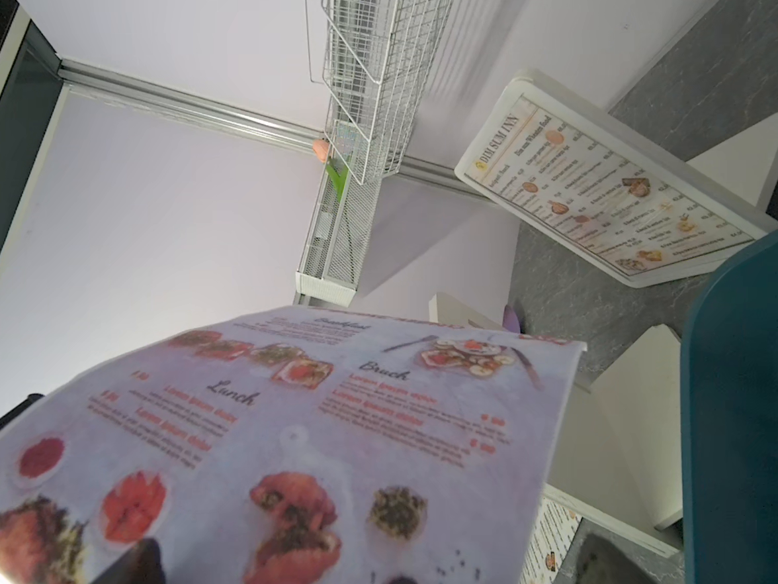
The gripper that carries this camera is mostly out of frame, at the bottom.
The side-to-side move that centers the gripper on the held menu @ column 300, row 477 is 1.6 cm to the left.
